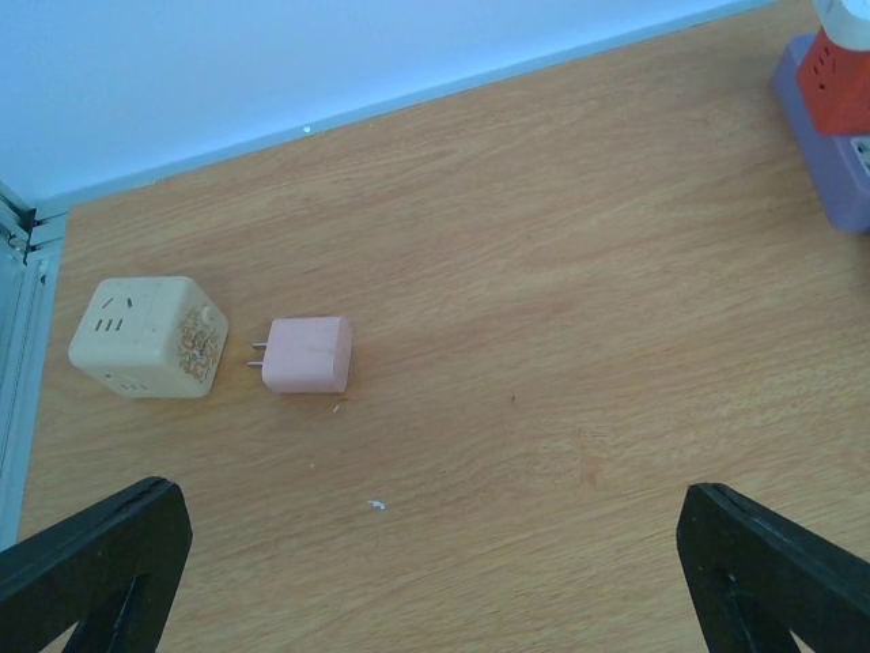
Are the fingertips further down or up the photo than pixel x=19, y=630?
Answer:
up
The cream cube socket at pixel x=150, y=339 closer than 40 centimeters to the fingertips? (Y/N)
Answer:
Y
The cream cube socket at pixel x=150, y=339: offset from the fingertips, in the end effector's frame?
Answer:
15.1 centimeters left, then 5.7 centimeters down, then 17.3 centimeters forward
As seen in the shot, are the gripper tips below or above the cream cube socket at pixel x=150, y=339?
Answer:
below
